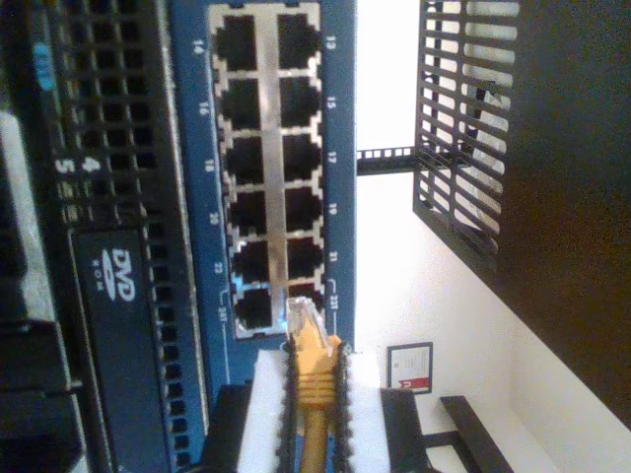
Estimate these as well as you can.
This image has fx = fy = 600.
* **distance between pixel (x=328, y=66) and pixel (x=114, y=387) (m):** 0.10
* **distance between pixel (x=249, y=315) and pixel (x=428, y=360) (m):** 3.20
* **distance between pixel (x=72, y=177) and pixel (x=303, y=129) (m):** 0.06
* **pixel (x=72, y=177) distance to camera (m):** 0.13
